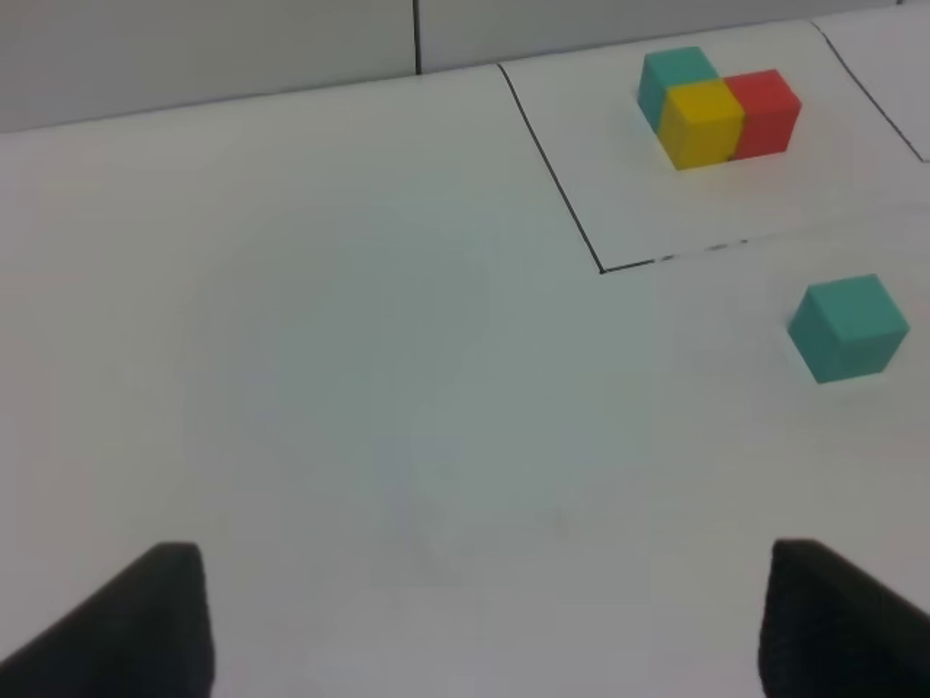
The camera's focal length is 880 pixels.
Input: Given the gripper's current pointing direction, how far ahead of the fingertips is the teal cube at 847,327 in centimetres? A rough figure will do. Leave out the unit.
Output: 33
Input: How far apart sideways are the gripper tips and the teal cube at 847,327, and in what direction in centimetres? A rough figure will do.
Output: 19 to the right
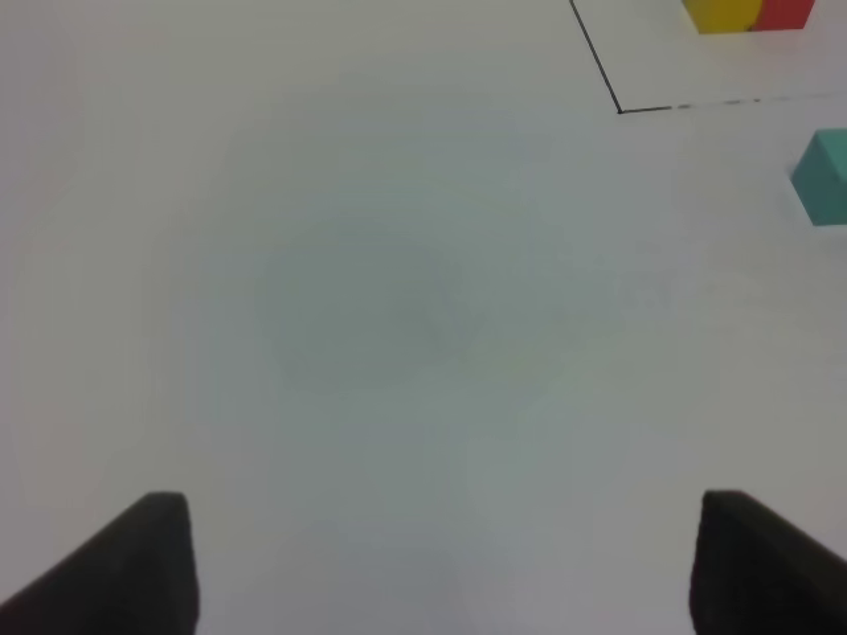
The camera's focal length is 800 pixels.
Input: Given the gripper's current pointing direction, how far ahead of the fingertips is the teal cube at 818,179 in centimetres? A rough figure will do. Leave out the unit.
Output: 36
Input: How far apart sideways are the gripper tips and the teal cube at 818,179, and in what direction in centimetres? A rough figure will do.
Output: 22 to the right
